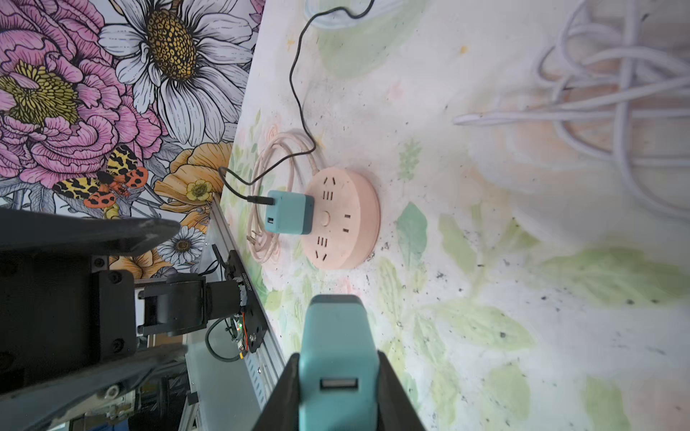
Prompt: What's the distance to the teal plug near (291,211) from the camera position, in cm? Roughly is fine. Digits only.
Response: 25

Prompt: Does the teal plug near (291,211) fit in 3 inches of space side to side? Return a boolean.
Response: True

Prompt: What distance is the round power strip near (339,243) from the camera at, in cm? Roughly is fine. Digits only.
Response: 24

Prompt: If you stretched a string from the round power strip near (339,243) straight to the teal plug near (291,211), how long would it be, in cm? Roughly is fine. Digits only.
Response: 6

